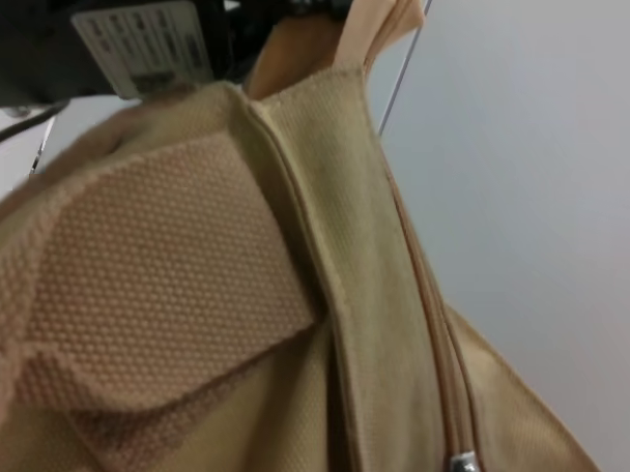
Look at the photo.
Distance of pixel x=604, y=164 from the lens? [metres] 0.416
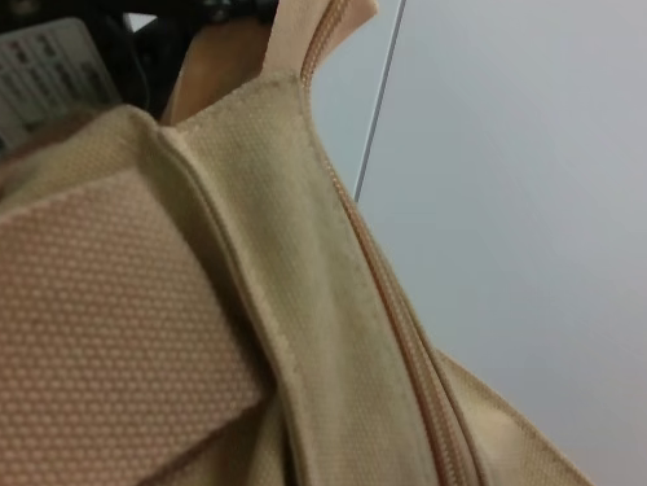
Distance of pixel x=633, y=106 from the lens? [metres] 0.411
